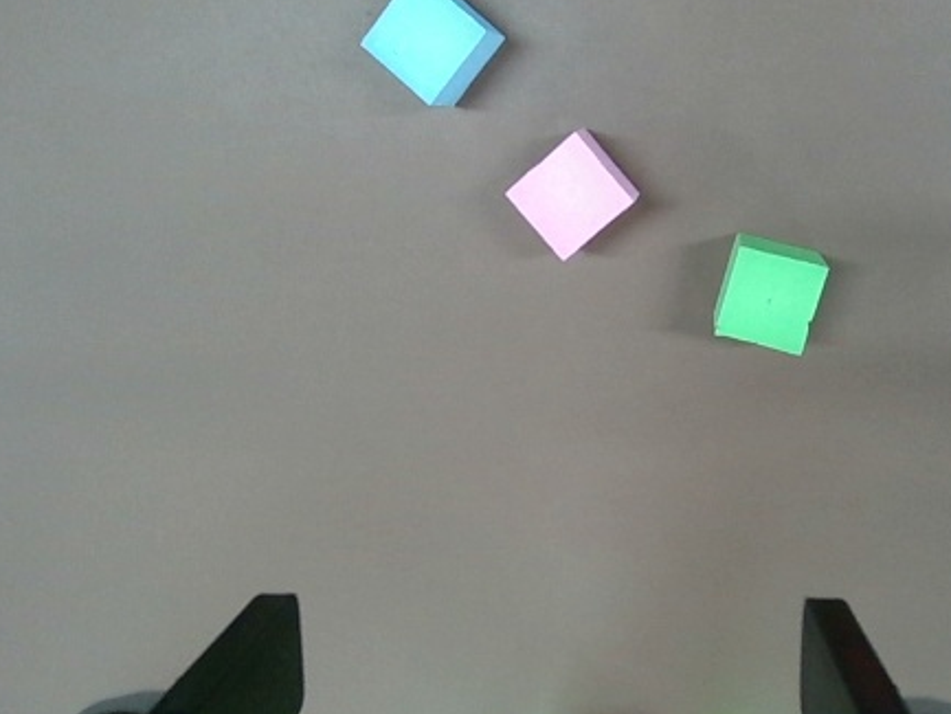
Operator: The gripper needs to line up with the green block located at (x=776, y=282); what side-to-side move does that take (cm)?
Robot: right by 12.2
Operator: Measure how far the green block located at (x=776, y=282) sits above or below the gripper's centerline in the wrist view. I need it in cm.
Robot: up by 5.6
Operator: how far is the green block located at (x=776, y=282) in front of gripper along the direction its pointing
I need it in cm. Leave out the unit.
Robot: 39.7
